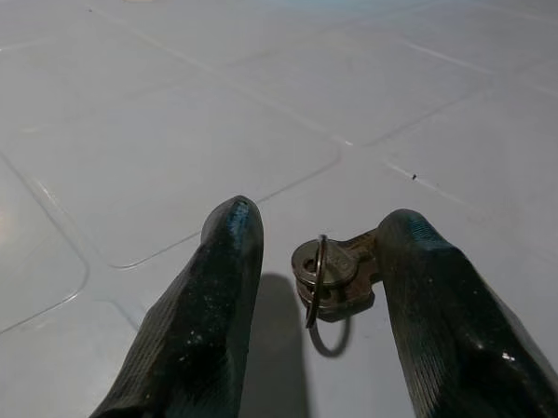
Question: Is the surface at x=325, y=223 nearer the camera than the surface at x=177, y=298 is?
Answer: No

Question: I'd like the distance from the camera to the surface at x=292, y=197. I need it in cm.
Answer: 14.9

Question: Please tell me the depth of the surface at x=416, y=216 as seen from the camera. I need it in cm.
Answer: 9.8

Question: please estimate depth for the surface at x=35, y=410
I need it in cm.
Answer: 9.6

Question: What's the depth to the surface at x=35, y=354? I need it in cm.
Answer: 10.7

